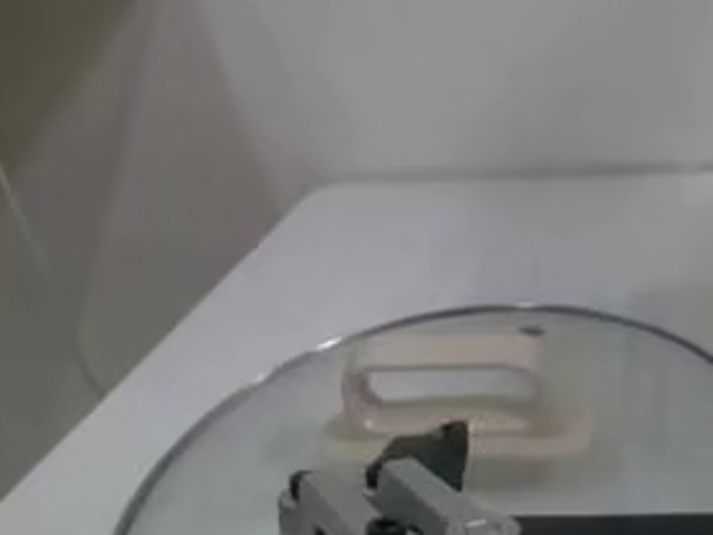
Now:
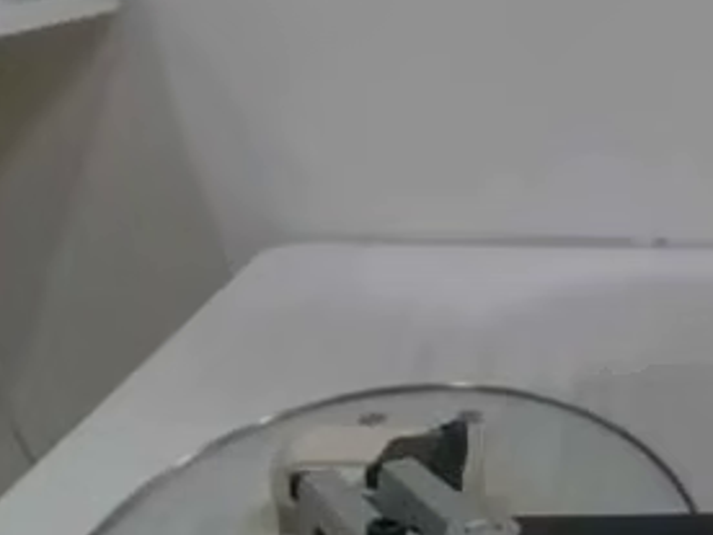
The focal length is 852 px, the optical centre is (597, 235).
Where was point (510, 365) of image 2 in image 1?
[566, 285]
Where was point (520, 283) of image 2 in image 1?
[570, 208]
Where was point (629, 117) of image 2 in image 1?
[672, 36]
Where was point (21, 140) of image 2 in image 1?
[70, 92]
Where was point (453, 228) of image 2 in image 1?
[499, 160]
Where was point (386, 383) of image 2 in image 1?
[444, 306]
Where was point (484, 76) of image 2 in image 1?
[524, 1]
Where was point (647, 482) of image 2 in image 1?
out of view
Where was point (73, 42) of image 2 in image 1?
out of view
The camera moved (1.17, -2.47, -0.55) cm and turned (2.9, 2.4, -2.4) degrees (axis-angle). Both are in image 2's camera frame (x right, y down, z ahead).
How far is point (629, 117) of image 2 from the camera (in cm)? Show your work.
Match in image 1: (672, 36)
Lens distortion: small
With the camera's turn undone = (672, 36) rotated by (-2.9, -2.4, 2.4) degrees = (643, 84)
Parallax in y = 84 - 117 = -33 px
Pixels from centre = 84 - 235 = -151 px
Depth = (focal length * move down - pixels from centre * move ahead) / parallax = (852 * (-2.47) - (-151) * (-0.55)) / (-33) = (-2104.44 - 83.05) / (-33) = -2187.49 / (-33) = 66.3 cm
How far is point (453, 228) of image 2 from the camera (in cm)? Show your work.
Match in image 1: (499, 160)
Lens distortion: small
With the camera's turn undone = (499, 160) rotated by (-2.9, -2.4, 2.4) degrees = (465, 198)
Parallax in y = 198 - 228 = -30 px
Pixels from centre = 198 - 235 = -37 px
Depth = (focal length * move down - pixels from centre * move ahead) / parallax = (852 * (-2.47) - (-37) * (-0.55)) / (-30) = (-2104.44 - 20.35) / (-30) = -2124.79 / (-30) = 70.8 cm
